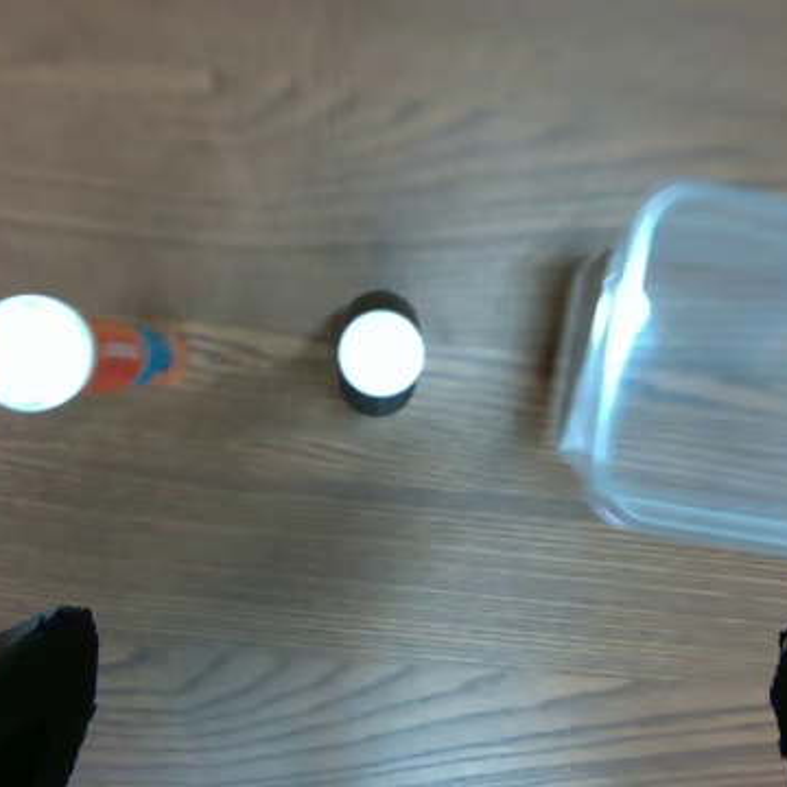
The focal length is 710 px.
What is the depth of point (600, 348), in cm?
26.8
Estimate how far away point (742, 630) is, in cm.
37.9
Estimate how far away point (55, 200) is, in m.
0.338
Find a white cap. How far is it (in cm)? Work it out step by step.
Location: (29, 346)
Edges: (30, 296), (30, 412)
Apparent size = 412 - 296 = 116 px
Actual size ≈ 3.5 cm
Depth = focal length × actual size / apparent size = 710 × 3.5 / 116 = 21.4 cm
